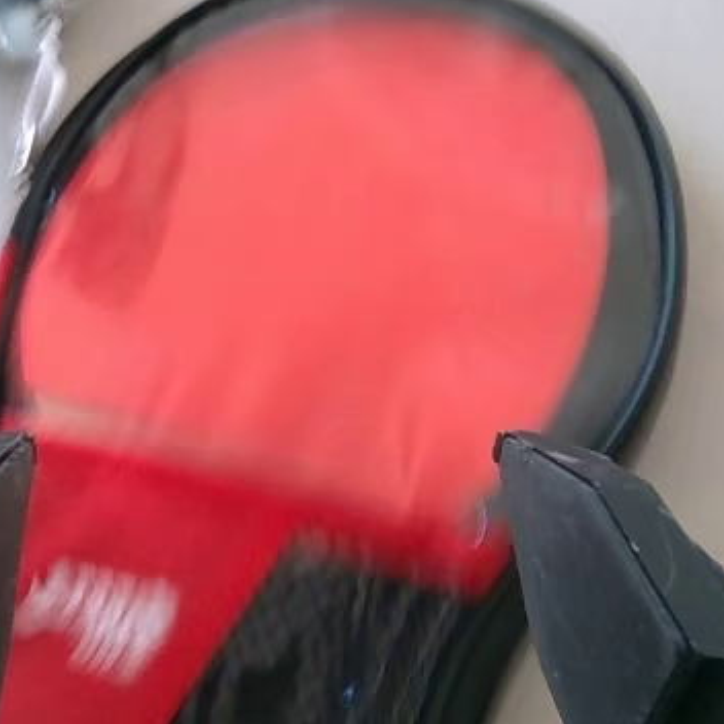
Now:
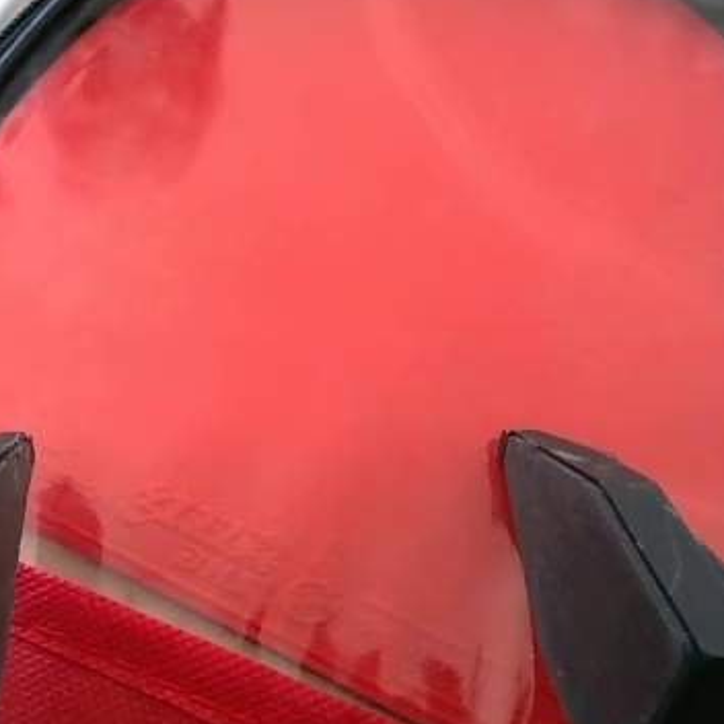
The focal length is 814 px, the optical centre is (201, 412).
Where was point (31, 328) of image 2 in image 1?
[103, 313]
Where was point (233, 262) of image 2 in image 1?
[235, 257]
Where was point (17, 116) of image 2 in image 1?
[82, 178]
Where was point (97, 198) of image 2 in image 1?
[141, 226]
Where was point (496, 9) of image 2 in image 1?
[404, 72]
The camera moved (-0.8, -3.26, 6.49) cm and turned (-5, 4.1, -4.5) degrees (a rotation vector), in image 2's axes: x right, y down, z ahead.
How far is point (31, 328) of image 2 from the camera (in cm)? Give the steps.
In image 1: (103, 313)
Lens distortion: small
With the camera's turn undone = (103, 313) rotated by (5, -4.1, 4.5) degrees = (53, 229)
Parallax in y = 229 − 328 = -99 px
Pixels from centre = 229 − 412 = -183 px
Depth = (focal length × move down − pixels from centre × move ahead) ÷ parallax = (814 × (-3.26) − (-183) × 6.49) ÷ (-99) = (-2653.64 − (-1187.67)) ÷ (-99) = -1465.97 ÷ (-99) = 14.8 cm
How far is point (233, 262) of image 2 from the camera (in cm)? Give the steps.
In image 1: (235, 257)
Lens distortion: small
With the camera's turn undone = (235, 257) rotated by (5, -4.1, 4.5) degrees = (192, 183)
Parallax in y = 183 − 262 = -79 px
Pixels from centre = 183 − 412 = -229 px
Depth = (focal length × move down − pixels from centre × move ahead) ÷ parallax = (814 × (-3.26) − (-229) × 6.49) ÷ (-79) = (-2653.64 − (-1486.21)) ÷ (-79) = -1167.43 ÷ (-79) = 14.8 cm
